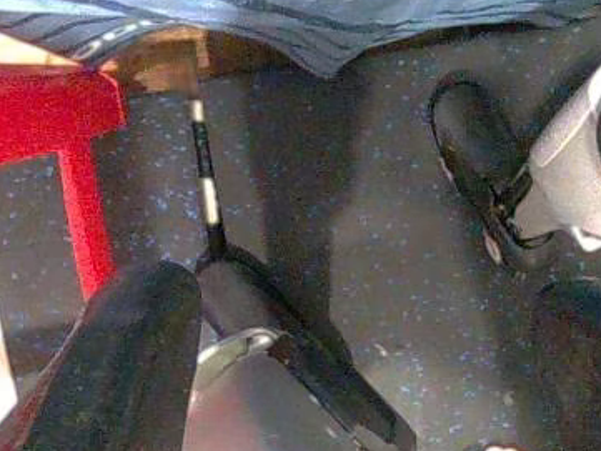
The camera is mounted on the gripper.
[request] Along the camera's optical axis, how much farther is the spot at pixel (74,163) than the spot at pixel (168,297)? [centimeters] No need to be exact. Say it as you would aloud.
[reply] forty-three centimetres
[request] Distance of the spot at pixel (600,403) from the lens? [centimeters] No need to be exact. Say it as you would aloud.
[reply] eight centimetres
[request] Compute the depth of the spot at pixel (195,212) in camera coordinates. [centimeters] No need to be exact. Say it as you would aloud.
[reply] sixty-five centimetres
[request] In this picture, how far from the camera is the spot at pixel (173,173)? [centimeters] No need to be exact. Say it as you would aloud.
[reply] sixty-five centimetres
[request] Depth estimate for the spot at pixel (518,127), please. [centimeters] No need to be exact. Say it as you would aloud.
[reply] sixty-seven centimetres
